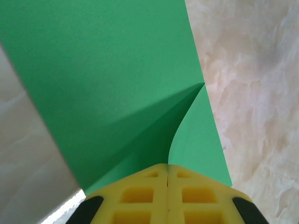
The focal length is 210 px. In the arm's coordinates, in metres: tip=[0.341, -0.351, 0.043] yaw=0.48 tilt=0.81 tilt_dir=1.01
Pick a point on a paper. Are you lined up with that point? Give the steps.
Paper: at (106, 65)
Spot straight below the gripper: (137, 159)
Offset right in the picture ≈ -0.016 m
Offset up in the picture ≈ 0.049 m
Picture right, in the arm's axes = (cos(yaw), sin(yaw)) = (cos(0.48), sin(0.48)) = (0.887, 0.462)
Picture up, in the arm's axes = (-sin(yaw), cos(yaw)) = (-0.462, 0.887)
Move = offset right × picture right + offset up × picture up = -0.016 × (0.887, 0.462) + 0.049 × (-0.462, 0.887) = (-0.037, 0.036) m
Target = tip + move = (0.341, -0.351) + (-0.037, 0.036) = (0.304, -0.315) m
Length of the move = √((-0.037)² + 0.036²) = 0.052 m
Lined up (within 0.02 m)? 0.052 ≥ 0.02, so no
